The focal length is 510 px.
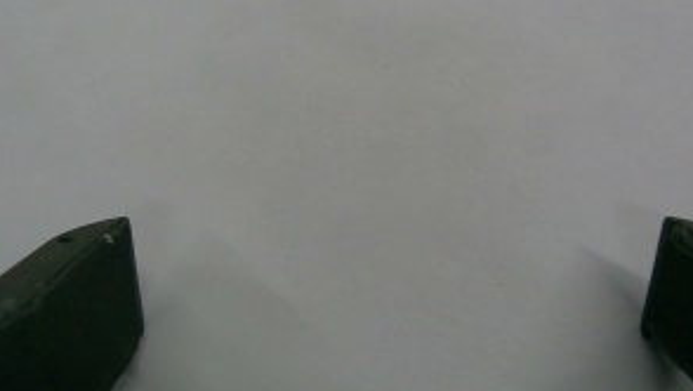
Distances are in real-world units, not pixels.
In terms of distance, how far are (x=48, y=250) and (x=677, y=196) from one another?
0.118m

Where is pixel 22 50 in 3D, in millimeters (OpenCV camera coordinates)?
(-80, -36, 126)

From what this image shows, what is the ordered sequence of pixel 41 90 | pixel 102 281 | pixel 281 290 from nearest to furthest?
pixel 102 281
pixel 281 290
pixel 41 90

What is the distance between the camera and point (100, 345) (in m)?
0.073

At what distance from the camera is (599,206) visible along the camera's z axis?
0.106 m

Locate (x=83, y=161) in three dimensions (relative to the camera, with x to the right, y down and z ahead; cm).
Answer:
(-5.7, -0.7, 11.1)

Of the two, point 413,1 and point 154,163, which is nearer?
point 154,163

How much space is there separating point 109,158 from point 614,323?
0.355ft

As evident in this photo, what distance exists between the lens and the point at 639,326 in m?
0.095

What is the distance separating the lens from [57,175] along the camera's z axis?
11.0cm

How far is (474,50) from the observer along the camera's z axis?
12.5 cm

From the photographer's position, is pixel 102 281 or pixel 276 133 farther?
pixel 276 133

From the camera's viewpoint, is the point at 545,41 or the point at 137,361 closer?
the point at 137,361

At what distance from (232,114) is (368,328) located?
5.7 centimetres

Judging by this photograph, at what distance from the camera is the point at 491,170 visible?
0.110 metres

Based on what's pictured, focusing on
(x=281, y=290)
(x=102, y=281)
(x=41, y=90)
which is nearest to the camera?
(x=102, y=281)

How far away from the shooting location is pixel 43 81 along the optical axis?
121mm

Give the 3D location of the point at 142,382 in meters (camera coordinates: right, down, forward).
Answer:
(-0.037, 0.034, 0.091)

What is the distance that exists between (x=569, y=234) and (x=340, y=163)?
49 millimetres

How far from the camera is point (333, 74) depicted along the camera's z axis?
0.122 metres

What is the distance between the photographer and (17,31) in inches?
5.05

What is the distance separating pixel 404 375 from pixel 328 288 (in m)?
0.021
